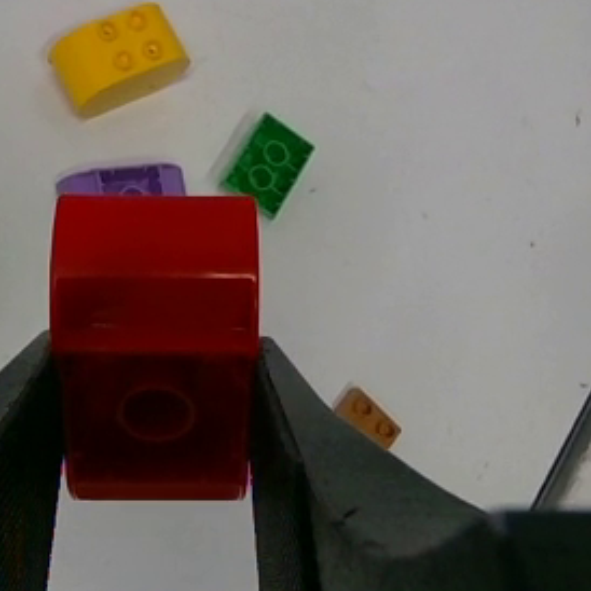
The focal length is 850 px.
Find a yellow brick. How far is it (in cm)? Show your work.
Pixel: (124, 55)
Opposite edges: (62, 86), (172, 31)
Size in pixels = sqrt((172 - 62)^2 + (86 - 31)^2) = 123 px
Physical size ≈ 5.9 cm
Depth = focal length * physical size / size in pixels = 850 * 5.9 / 123 = 40.8 cm
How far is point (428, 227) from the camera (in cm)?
46.4
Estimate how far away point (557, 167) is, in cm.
50.4
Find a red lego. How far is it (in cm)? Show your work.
Pixel: (154, 275)
Opposite edges: (52, 347), (257, 347)
Size in pixels = 257 - 52 = 205 px
Physical size ≈ 3.1 cm
Depth = focal length * physical size / size in pixels = 850 * 3.1 / 205 = 12.9 cm
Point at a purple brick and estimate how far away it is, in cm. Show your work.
Pixel: (158, 177)
Opposite edges: (61, 180), (182, 180)
Size in pixels = 182 - 61 = 121 px
Physical size ≈ 5.8 cm
Depth = focal length * physical size / size in pixels = 850 * 5.8 / 121 = 40.7 cm
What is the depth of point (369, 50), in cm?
48.2
